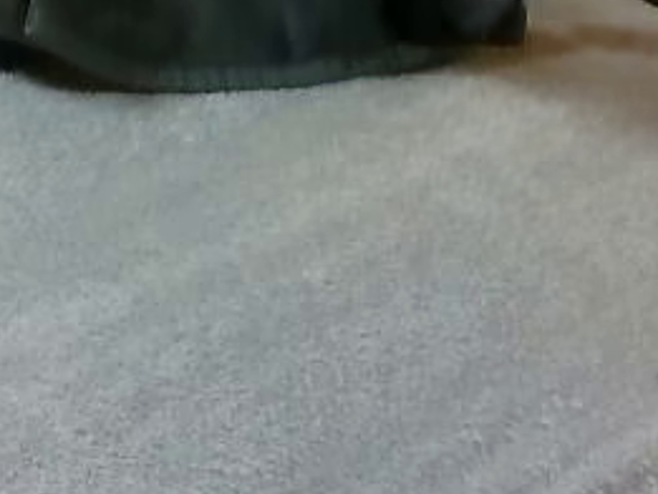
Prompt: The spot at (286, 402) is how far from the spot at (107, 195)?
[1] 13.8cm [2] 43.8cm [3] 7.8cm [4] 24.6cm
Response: 1

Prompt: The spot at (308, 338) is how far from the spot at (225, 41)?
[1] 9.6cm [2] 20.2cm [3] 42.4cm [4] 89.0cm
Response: 2

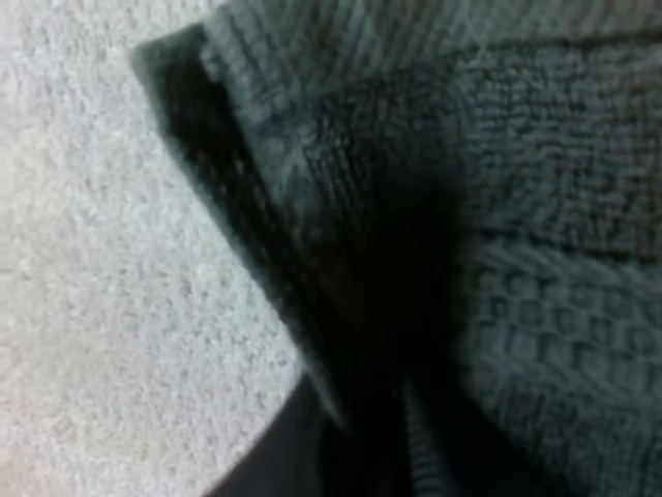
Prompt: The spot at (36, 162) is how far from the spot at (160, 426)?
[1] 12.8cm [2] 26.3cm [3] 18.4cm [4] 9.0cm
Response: 4

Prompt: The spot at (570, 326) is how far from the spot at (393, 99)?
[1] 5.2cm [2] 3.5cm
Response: 1

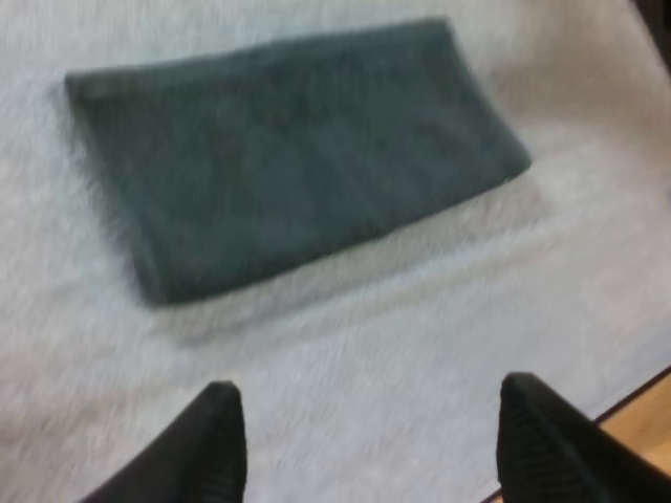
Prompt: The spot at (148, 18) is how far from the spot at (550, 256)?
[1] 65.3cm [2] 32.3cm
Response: 2

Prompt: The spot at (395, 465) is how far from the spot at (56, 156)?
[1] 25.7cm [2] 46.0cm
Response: 1

